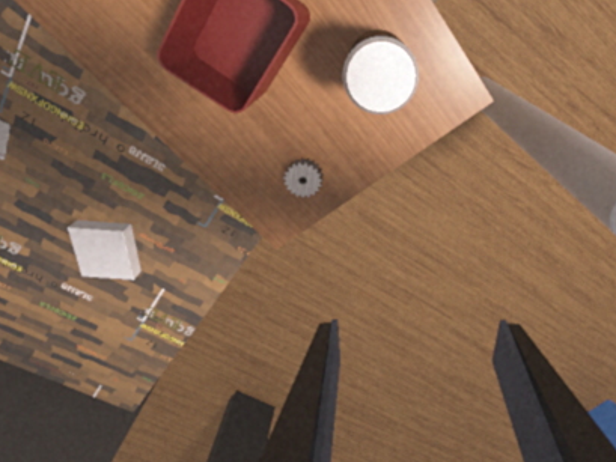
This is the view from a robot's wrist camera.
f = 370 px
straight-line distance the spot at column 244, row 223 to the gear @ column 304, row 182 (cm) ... 11.7
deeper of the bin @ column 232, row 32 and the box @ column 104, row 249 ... box
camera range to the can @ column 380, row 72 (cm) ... 29.7
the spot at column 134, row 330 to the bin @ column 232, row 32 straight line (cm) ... 50.8
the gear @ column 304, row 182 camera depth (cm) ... 48.4
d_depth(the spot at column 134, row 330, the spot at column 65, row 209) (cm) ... 11.4
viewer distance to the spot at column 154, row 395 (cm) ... 216.5
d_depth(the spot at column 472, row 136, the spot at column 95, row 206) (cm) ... 61.8
